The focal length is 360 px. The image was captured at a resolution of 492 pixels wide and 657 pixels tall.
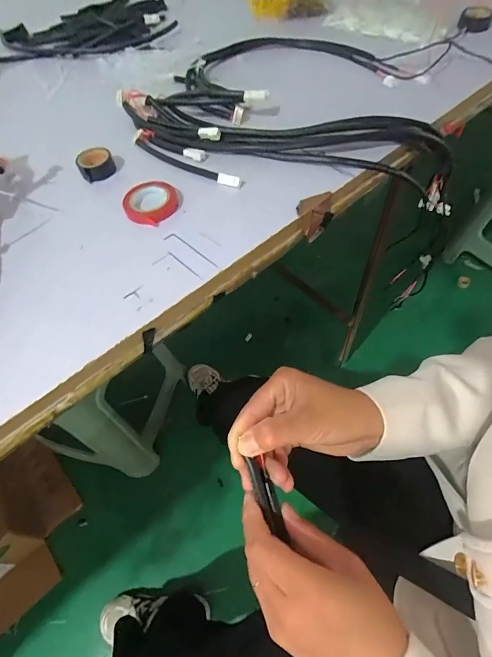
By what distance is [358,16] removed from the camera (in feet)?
1.99

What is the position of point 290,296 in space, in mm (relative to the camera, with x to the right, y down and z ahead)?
(146, -104, 1178)

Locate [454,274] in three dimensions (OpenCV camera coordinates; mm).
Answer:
(783, -204, 1337)

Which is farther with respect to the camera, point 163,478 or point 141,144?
point 163,478

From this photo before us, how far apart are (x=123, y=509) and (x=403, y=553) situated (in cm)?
82.6

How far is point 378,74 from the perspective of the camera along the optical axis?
1.733 feet

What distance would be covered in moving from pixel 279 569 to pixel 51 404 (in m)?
0.21

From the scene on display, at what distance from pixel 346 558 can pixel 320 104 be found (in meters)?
0.67

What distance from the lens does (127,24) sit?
61.2cm

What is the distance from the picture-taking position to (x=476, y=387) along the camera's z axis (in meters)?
0.30

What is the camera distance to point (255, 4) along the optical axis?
0.73m

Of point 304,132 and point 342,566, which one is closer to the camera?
point 342,566

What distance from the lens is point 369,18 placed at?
59.7 centimetres

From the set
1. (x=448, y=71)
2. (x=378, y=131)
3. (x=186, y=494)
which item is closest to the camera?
(x=378, y=131)

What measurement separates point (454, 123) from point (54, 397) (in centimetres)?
56.3

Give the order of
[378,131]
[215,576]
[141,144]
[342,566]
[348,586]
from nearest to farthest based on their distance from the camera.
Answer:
[348,586], [342,566], [378,131], [141,144], [215,576]

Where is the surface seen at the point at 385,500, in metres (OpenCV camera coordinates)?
(0.146, 0.180, 0.373)

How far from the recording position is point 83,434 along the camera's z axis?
80.5 cm

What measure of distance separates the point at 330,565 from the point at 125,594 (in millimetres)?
824

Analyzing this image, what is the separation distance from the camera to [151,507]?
0.96m

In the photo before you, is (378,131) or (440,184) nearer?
(378,131)

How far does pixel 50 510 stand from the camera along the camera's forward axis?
1006 mm

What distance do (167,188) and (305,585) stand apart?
38.4 centimetres
